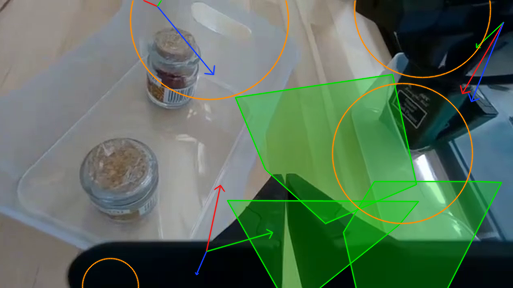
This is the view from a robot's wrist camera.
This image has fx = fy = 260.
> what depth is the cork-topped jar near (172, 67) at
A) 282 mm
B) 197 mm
B) 197 mm
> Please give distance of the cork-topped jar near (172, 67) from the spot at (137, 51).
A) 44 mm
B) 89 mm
B) 89 mm
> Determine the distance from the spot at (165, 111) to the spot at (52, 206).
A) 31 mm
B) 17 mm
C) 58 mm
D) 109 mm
D) 109 mm
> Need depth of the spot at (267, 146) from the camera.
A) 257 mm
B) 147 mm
A) 257 mm
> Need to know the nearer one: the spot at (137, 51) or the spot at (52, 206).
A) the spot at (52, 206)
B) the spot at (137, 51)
A) the spot at (52, 206)
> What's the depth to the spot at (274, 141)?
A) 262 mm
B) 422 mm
A) 262 mm
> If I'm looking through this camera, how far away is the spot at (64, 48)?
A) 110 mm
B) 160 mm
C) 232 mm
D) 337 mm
C) 232 mm
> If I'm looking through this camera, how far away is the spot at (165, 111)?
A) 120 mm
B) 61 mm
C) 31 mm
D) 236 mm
D) 236 mm
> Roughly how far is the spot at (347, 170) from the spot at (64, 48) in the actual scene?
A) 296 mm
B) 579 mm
A) 296 mm
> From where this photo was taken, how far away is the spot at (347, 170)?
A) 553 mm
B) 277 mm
B) 277 mm
